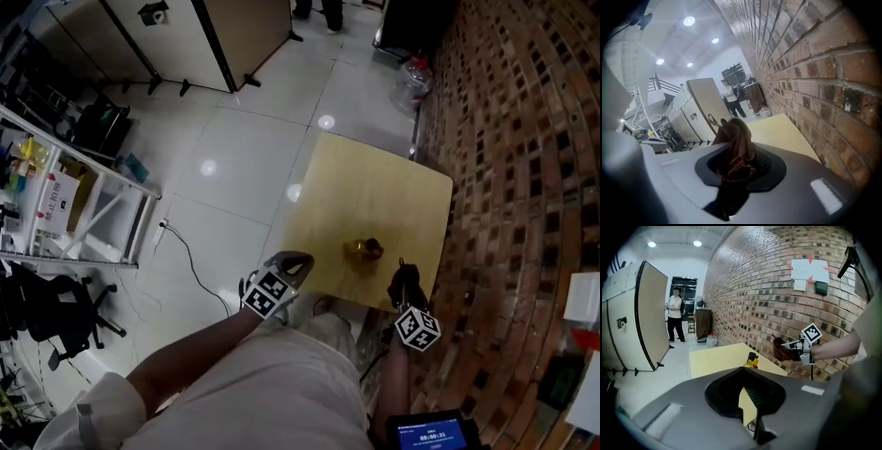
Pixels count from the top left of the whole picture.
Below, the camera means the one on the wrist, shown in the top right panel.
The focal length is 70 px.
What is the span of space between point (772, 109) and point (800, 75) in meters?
1.181

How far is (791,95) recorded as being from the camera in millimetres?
316

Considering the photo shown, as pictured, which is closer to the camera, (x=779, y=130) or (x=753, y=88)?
(x=779, y=130)

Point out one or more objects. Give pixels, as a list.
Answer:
- cloth [734,151]

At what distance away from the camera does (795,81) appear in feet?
0.741

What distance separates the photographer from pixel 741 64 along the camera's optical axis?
4611mm

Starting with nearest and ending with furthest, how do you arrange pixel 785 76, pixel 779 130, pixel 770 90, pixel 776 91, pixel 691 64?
pixel 785 76, pixel 779 130, pixel 776 91, pixel 770 90, pixel 691 64

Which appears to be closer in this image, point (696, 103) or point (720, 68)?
point (696, 103)

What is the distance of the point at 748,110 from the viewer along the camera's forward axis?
3140 millimetres

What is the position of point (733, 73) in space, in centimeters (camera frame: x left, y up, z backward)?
(72.3, 290.0, -496.7)

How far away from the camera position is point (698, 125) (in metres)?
1.687

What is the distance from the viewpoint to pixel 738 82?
5.210 m

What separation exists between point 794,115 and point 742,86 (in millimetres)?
5327

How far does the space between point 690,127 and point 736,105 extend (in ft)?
5.973

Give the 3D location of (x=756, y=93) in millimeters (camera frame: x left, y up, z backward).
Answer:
(-423, 475, -1906)

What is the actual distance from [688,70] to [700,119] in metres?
5.221

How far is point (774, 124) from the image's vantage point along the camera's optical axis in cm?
46.8

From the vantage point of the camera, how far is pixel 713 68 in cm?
466.4
